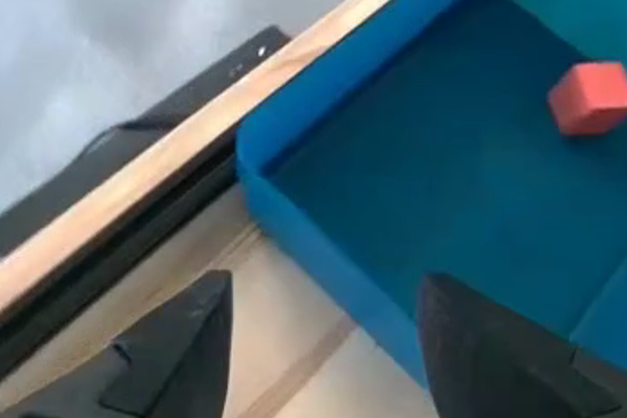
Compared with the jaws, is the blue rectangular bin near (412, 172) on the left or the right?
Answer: right
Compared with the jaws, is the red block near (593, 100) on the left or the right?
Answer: right
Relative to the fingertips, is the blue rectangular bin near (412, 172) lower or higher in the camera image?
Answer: higher
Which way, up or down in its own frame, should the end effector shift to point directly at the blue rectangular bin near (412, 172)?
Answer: down
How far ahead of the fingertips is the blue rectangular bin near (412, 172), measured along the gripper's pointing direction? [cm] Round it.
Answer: ~21 centimeters
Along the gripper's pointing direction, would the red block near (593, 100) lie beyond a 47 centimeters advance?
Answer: no
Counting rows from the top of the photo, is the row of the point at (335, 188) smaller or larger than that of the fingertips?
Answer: smaller
